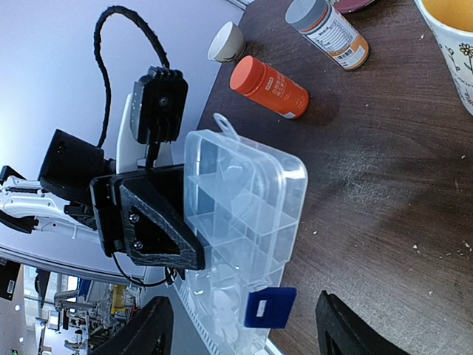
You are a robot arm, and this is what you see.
(1) Consider two claims. First: the grey-capped bottle at pixel 327,32 is farther from the lens than the blue latch. Second: the blue latch is farther from the lens than the grey-capped bottle at pixel 327,32. Which one is wrong, the second claim or the first claim?
Solution: the second claim
(2) Is the sign of range_to(the blue latch) minus range_to(the orange bottle at pixel 270,86) positive or negative?
Solution: negative
(3) If only the left half of the picture were blacked out, would the grey-capped bottle at pixel 327,32 be mostly blacked out too?
Solution: no
(4) Would recording the width of the blue latch in place of the width of the orange bottle at pixel 270,86 underestimate or overestimate the true width of the orange bottle at pixel 270,86?
Solution: underestimate
